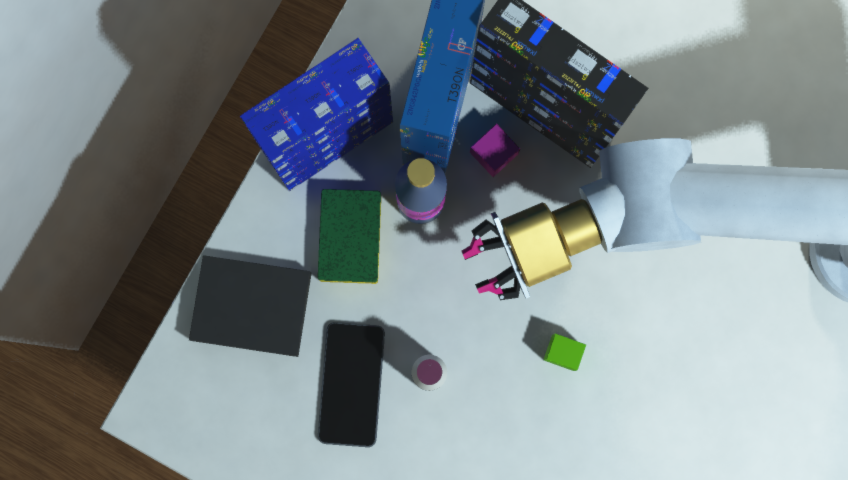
- Depth to the box at x=440, y=80, please. (in meters)
- 1.56 metres.
- Could you check if the bottle at x=420, y=190 is closer to the camera than 0.7 metres? Write 1 for yes and 0 for no.
- 0
- Need depth of the surface at x=345, y=224 from the camera. (in meters)
- 1.79 metres.
- quick q: the surface at x=503, y=275 farther from cam than the surface at x=253, y=144? Write 1 for yes and 0 for no.
- 0
- depth of the surface at x=546, y=102
(in meters)
- 1.66 metres.
- Which has the larger depth value, the surface at x=737, y=157 or the surface at x=627, y=80?
- The surface at x=737, y=157.
- Distance between the box at x=440, y=80 and the bottle at x=420, y=190 please
(in meters)
- 0.14 metres.
